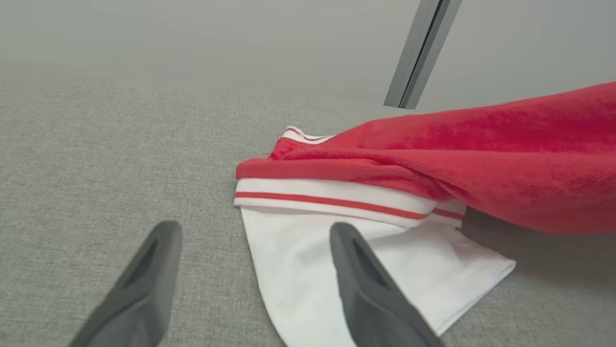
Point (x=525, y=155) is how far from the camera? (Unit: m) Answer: The z-distance from the camera to point (x=525, y=155) is 0.204 meters.
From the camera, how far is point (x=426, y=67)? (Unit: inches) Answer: The estimated depth of point (x=426, y=67) from the camera is 28.9 inches.
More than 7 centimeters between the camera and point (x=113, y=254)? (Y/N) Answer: Y.
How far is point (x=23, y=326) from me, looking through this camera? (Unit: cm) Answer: Measured from the camera, point (x=23, y=326) is 14.5 centimeters away.
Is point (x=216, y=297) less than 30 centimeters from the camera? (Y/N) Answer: Y.
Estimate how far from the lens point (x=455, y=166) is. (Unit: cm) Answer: From the viewpoint of this photo, point (x=455, y=166) is 20.4 centimeters away.
